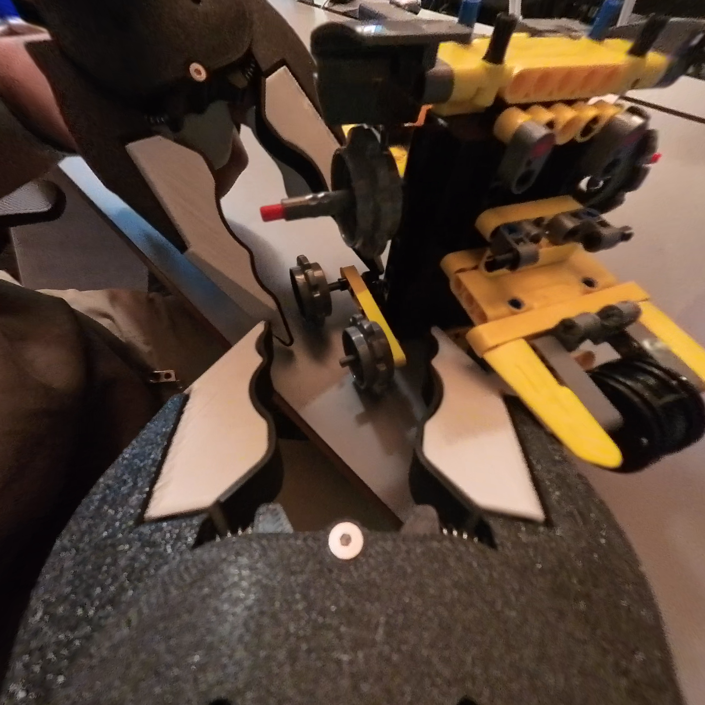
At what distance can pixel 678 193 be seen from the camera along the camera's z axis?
0.273 metres

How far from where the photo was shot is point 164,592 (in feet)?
0.150

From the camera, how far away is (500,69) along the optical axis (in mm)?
76

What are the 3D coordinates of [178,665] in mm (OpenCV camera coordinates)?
(-23, 41, 39)

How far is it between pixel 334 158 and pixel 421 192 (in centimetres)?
3.4

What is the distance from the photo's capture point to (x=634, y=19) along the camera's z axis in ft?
3.457

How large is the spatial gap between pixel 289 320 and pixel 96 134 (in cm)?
11.0

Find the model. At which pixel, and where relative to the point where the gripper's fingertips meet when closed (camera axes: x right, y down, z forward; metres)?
(534,290), offset (0.059, -0.006, -0.056)

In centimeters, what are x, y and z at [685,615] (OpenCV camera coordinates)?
(12.7, 10.1, 11.3)

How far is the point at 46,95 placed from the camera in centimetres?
13.8

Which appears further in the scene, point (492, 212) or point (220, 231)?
point (220, 231)

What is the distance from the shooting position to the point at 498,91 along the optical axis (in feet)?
0.267

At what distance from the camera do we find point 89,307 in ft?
0.997

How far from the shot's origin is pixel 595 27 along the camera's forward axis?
0.297 feet

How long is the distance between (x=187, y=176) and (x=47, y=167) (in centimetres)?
14.8

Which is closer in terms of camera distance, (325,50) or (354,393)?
(325,50)

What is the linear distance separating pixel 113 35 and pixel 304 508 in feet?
0.938

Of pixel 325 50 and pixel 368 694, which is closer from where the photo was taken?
pixel 368 694
